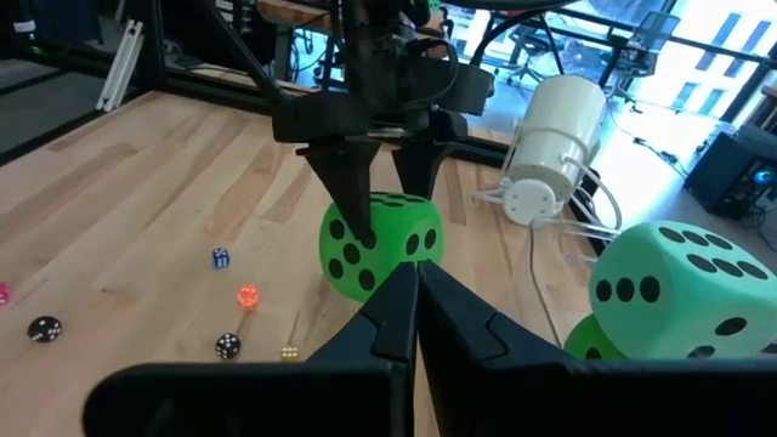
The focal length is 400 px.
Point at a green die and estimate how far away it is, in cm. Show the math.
Location: (357, 266)
Edges: (322, 266), (434, 206)
Size in the image = √((434 - 322)² + (266 - 206)²) = 127 px
True size ≈ 10.4 cm
Distance from the camera = focal length · true size / size in the image = 400 · 10.4 / 127 = 32.8 cm
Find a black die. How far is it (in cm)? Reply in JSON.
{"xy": [44, 329], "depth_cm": 28.4}
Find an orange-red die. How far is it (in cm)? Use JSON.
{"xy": [247, 293], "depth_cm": 34.7}
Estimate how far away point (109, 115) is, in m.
0.575
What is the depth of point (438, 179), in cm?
62.6
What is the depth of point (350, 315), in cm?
36.8
